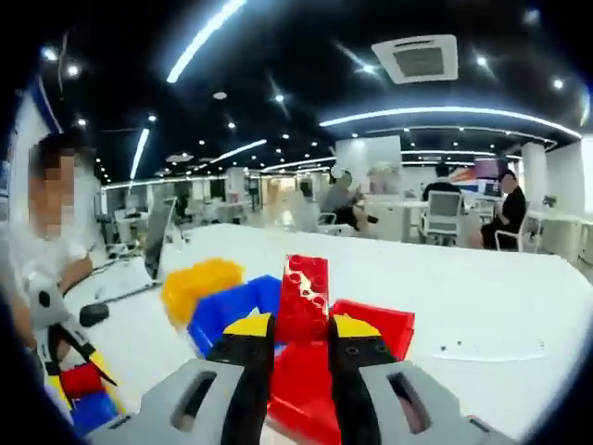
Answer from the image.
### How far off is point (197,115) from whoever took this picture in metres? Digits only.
2.89

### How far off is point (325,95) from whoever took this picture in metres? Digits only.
2.74

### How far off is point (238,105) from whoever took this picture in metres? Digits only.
2.88

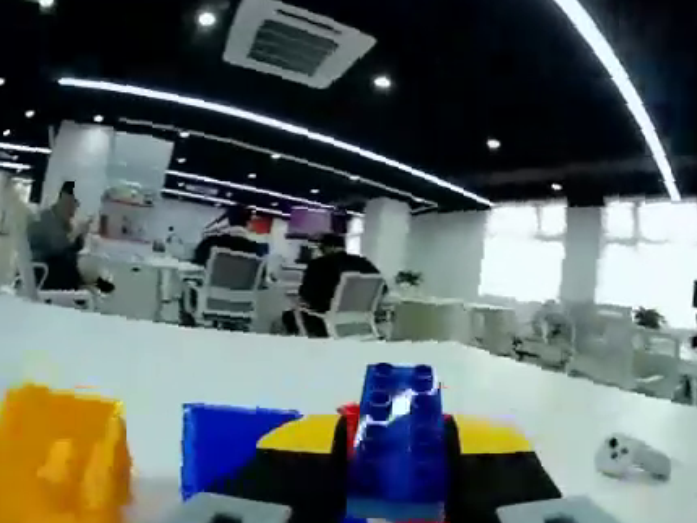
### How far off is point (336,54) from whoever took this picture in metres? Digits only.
2.11

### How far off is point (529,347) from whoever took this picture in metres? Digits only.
3.76

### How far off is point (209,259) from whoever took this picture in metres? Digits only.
2.31

